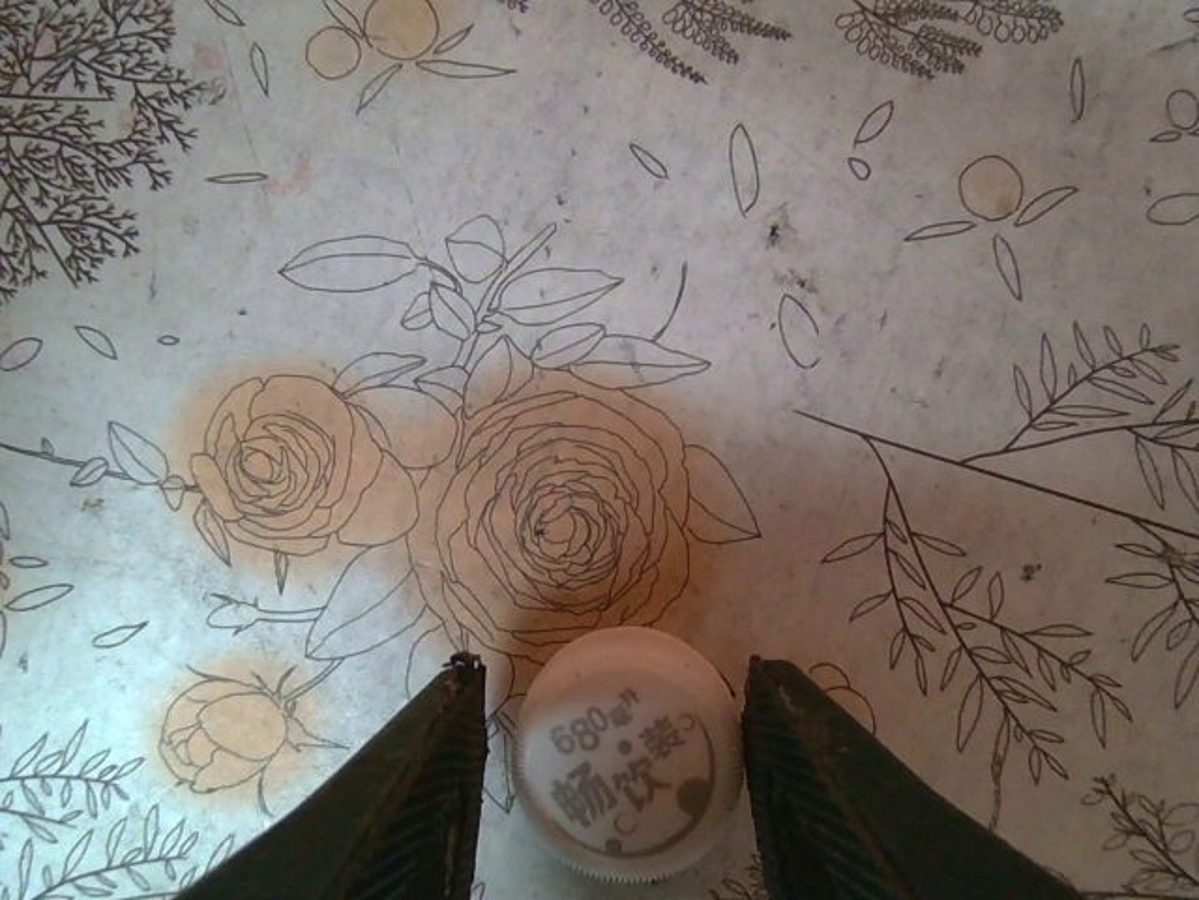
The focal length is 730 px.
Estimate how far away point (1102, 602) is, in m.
0.099
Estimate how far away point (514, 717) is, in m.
0.102
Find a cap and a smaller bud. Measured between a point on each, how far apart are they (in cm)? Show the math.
Cap: pixel (624, 779), depth ≈ 9.0 cm
Smaller bud: pixel (235, 722), depth ≈ 10.4 cm
Gap in the image plane ≈ 5.6 cm
Depth gap = 10.4 - 9.0 = 1.4 cm
Straight-line distance = √(gap in the image plane² + depth gap²) = √(5.6² + 1.4²) = 5.8 cm
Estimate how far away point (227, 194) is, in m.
0.108
